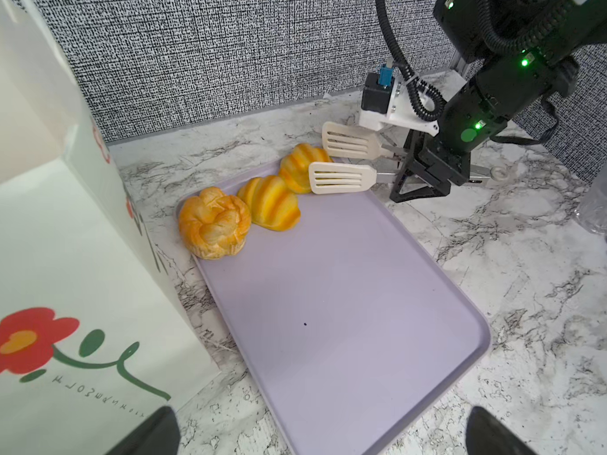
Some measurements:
**Would it be wrong to call the lilac tray @ x=341, y=327 the smaller one compared with the round bun?**
yes

**Would a sleeve tailored to the lilac tray @ x=341, y=327 be too loose on the round bun?**
yes

